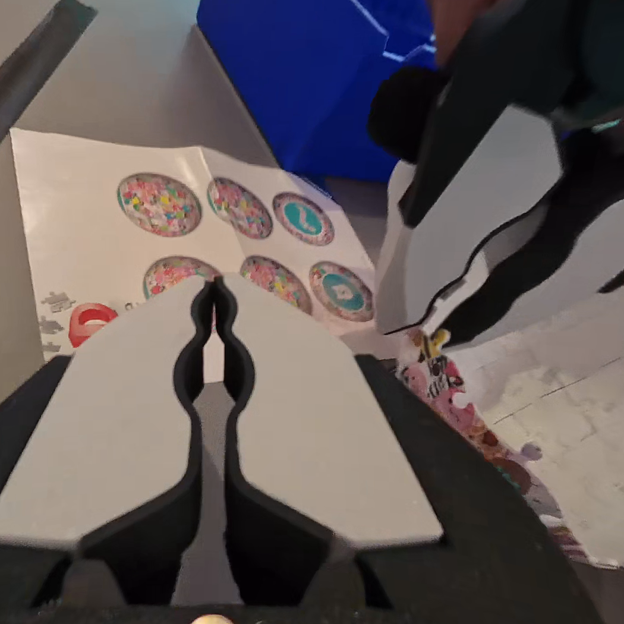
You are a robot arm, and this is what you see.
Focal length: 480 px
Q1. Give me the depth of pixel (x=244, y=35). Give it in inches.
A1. about 13.5 in

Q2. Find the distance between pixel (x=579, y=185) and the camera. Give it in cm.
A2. about 15.9 cm

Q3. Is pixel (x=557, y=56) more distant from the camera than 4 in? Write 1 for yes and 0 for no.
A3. 1

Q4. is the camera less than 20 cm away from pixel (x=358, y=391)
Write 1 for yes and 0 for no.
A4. 1

